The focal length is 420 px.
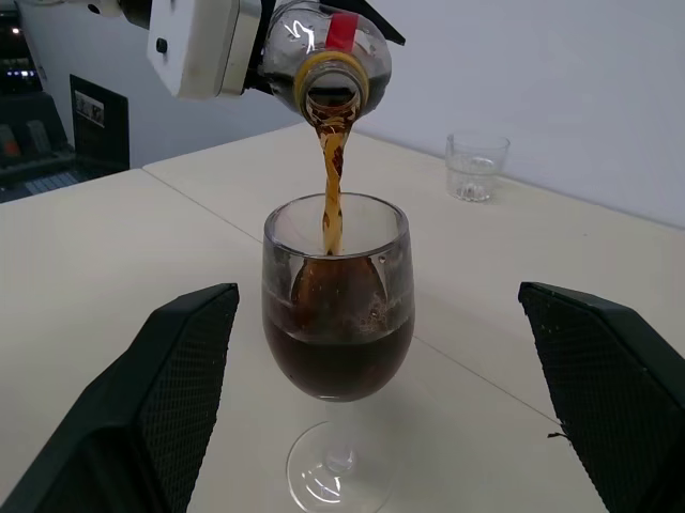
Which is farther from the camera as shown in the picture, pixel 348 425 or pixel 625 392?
pixel 348 425

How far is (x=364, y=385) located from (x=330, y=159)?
96mm

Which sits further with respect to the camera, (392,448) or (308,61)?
(392,448)

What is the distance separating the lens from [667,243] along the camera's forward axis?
49.9 centimetres

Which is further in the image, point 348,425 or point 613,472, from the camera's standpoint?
point 348,425

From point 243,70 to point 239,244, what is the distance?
0.335m

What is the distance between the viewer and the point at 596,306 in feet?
0.252

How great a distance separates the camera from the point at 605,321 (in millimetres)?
73

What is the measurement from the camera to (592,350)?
75 mm

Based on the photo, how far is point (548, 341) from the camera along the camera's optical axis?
0.299ft

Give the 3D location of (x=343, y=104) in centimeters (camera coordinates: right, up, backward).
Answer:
(0.2, 5.7, -16.2)

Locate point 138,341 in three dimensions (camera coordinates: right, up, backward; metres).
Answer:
(-0.032, -0.014, -0.068)

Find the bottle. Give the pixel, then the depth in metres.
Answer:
[326, 55], 0.152 metres

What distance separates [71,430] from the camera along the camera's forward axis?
0.183 ft

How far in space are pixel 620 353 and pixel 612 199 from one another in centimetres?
60.4

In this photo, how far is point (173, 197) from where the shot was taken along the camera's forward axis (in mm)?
581

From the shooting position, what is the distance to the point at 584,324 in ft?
0.254
